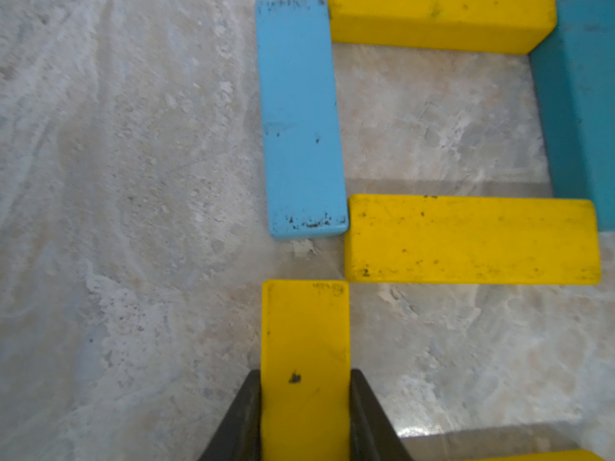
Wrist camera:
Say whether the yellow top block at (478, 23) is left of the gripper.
no
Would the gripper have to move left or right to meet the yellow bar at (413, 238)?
right
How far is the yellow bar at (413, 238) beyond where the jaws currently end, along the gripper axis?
1.9 cm
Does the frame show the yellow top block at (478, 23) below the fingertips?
no
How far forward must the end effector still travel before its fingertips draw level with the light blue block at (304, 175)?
3.1 cm
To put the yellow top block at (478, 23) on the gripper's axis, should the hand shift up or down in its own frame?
up
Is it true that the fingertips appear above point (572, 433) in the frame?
yes
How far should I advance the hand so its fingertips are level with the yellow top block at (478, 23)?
6.4 cm
